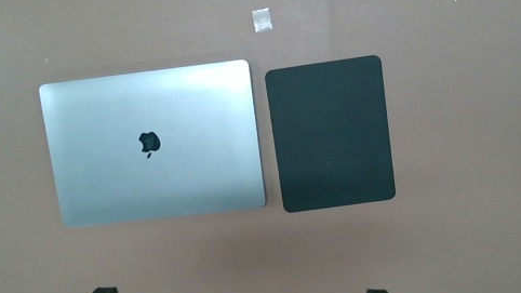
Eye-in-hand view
Query: Which side, right or left, should the arm veer to deliberately nudge the silver laptop?
A: left
B: right
Result: A
Query: To move the silver laptop away from the middle of the image, do I slide it left or right?
A: left
B: right
Result: A
